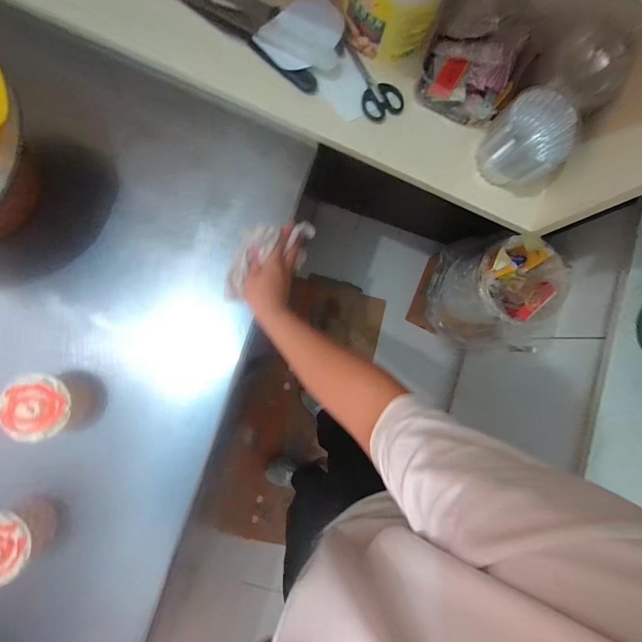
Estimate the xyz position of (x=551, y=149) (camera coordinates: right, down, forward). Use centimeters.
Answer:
(34.4, -25.5, 44.4)

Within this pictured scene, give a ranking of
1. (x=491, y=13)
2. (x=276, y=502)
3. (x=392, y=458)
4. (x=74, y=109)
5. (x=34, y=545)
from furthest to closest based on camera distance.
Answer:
(x=276, y=502)
(x=74, y=109)
(x=491, y=13)
(x=34, y=545)
(x=392, y=458)

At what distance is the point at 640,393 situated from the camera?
706 mm

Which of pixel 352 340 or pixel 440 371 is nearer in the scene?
pixel 352 340

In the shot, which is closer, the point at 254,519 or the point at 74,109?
the point at 74,109

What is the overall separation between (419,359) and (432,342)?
0.13 metres

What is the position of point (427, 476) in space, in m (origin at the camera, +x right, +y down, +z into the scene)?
(0.079, 0.116, 0.222)

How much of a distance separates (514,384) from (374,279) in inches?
27.78

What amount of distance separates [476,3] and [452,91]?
0.13m

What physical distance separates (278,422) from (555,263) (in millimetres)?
1103

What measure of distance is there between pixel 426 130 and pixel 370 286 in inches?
28.67

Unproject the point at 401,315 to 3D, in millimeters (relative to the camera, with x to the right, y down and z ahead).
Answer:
(401, -27, 1489)

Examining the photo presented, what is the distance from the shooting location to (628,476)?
0.75 m

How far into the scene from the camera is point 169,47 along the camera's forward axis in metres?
0.74

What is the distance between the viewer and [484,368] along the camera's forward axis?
1.13m

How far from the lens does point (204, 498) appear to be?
44.97 inches

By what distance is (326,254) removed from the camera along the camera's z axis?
1430 millimetres

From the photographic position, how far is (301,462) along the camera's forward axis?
122.4cm

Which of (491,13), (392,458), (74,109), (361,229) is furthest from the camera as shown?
(361,229)

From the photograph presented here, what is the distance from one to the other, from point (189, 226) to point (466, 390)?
1.21m

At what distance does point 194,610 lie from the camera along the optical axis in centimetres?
137.7

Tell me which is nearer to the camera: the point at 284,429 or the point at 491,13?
the point at 491,13

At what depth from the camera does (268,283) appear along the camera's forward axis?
42.2cm
